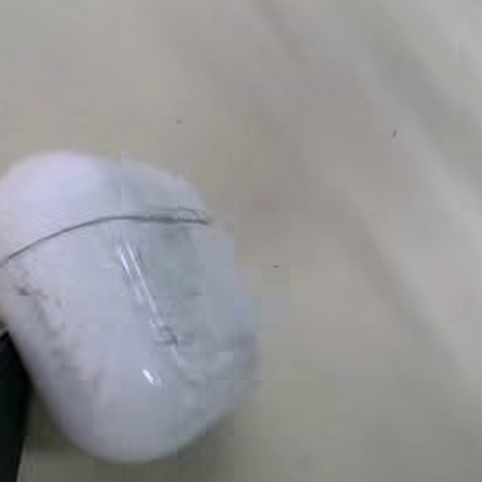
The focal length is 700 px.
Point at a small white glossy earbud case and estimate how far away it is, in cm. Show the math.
Position in the image: (122, 303)
Edge pixels: (53, 153), (197, 436)
Span in the image = sqrt((197 - 53)^2 + (436 - 153)^2) = 318 px
Actual span ≈ 4.2 cm
Distance = focal length * actual span / span in the image = 700 * 4.2 / 318 = 9.2 cm
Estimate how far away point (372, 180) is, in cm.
20.2
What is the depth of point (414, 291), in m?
0.19
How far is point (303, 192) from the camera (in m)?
0.17
